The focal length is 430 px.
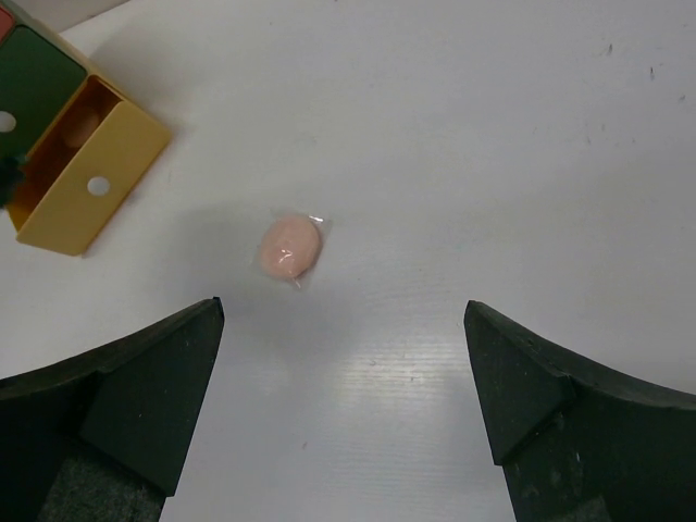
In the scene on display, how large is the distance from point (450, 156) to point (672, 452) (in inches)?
12.60

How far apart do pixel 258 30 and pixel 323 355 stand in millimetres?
384

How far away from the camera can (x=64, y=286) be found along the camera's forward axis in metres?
0.493

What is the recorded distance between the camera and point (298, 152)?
0.413 meters

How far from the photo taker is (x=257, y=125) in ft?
1.466

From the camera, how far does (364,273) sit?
1.142 ft

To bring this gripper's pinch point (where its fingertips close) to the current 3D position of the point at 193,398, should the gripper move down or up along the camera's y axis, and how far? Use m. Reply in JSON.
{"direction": "down", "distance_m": 0.023}

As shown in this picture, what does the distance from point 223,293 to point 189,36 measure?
14.19 inches

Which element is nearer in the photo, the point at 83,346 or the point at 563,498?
the point at 563,498

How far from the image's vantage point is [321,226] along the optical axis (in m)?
0.378

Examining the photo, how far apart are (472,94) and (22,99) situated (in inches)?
17.58

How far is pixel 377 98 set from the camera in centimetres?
39.6

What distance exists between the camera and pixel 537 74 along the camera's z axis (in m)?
0.342

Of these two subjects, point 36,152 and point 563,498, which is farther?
point 36,152

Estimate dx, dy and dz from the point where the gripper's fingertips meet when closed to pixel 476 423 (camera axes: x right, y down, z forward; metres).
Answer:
(0.085, 0.092, 0.135)

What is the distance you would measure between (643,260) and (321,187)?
0.841ft

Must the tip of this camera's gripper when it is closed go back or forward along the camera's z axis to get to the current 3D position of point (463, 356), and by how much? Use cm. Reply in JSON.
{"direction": "forward", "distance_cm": 15.0}

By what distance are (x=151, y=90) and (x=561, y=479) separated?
0.608 m

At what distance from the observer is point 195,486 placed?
0.352 m

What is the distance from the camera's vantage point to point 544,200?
12.20 inches

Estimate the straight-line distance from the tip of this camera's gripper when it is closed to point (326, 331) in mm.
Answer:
202

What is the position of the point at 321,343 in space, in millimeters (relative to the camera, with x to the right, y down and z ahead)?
(-29, 69, 345)

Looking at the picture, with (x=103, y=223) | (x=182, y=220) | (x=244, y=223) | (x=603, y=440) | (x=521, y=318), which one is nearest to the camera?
(x=603, y=440)

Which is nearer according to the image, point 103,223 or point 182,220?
point 182,220

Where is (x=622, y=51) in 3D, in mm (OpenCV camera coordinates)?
(201, -157, 321)

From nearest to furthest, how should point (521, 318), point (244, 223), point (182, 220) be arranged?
point (521, 318)
point (244, 223)
point (182, 220)

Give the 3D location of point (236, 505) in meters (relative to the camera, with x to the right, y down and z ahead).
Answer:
(-0.095, 0.194, 0.333)
